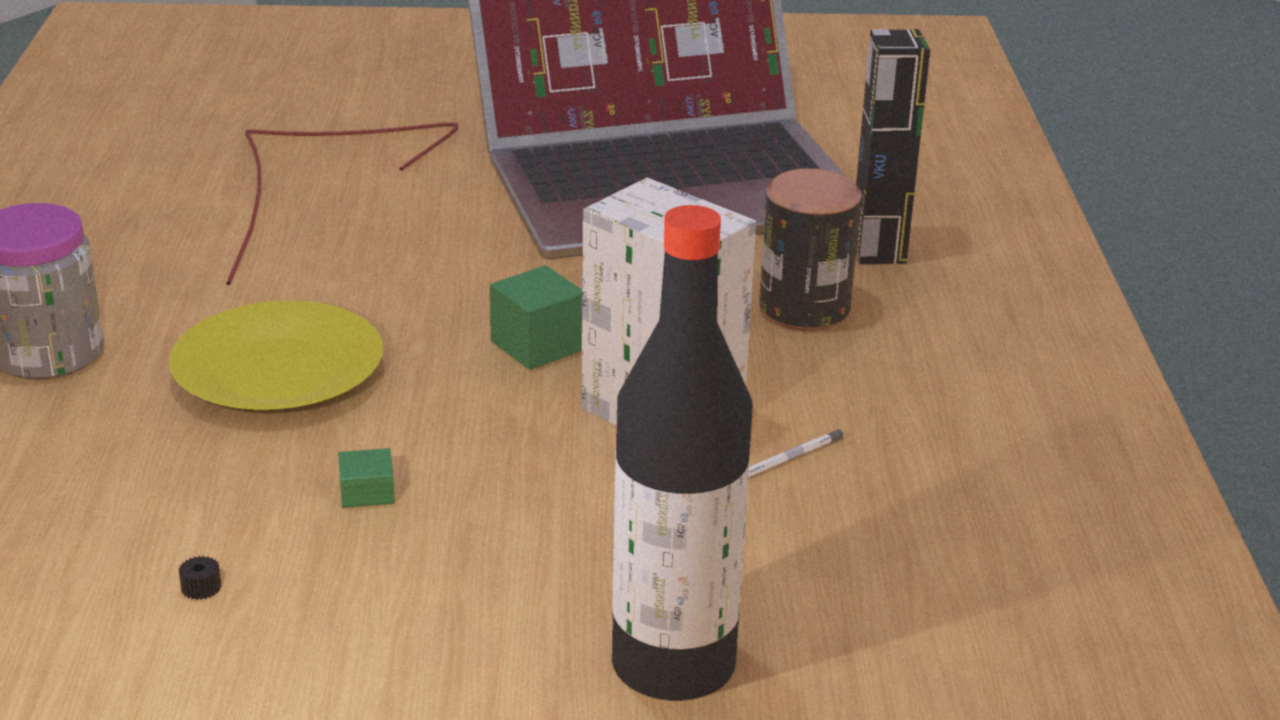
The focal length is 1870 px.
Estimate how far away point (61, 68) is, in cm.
189.4
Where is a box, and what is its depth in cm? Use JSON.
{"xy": [890, 143], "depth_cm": 151.8}
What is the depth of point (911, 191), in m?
1.542
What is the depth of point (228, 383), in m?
1.385
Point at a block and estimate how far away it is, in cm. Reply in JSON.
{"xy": [536, 316], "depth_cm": 139.6}
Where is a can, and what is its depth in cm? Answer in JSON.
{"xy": [809, 248], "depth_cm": 143.7}
